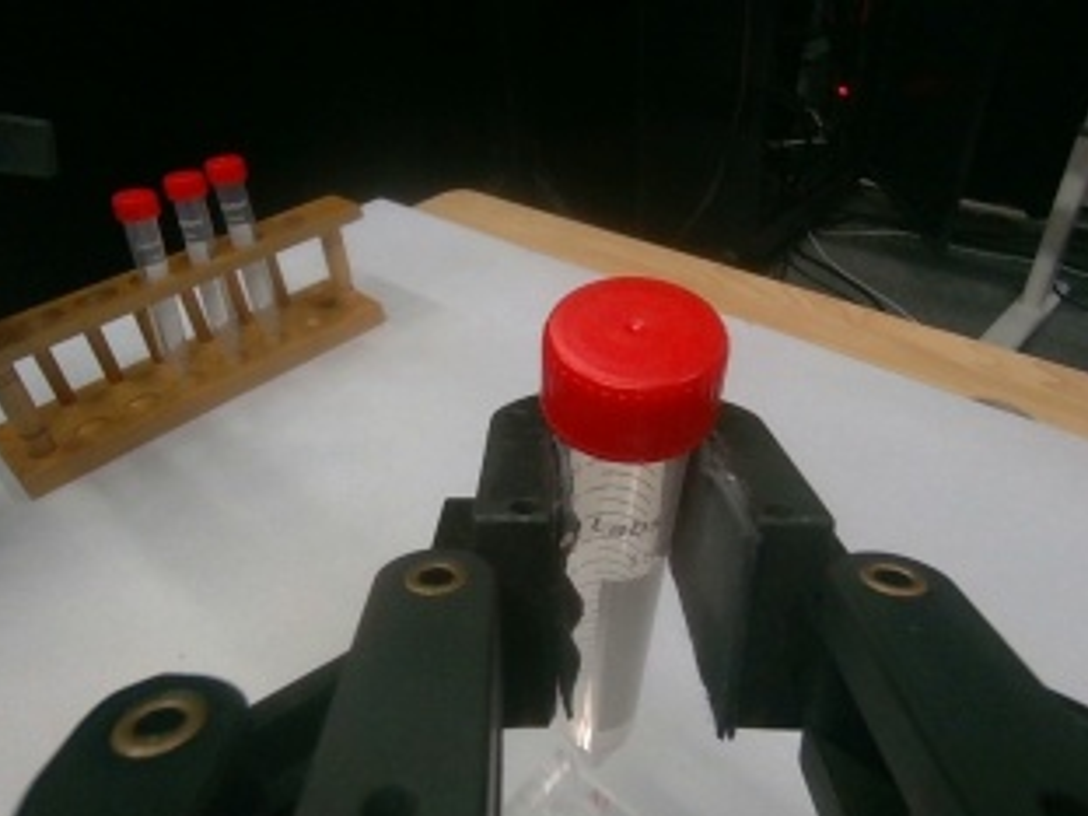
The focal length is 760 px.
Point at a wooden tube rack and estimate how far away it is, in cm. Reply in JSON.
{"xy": [64, 436], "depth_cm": 43.0}
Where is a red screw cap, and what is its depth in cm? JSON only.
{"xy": [634, 344], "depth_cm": 7.3}
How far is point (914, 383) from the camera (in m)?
0.438
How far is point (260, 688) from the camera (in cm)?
30.7
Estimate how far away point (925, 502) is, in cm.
36.3
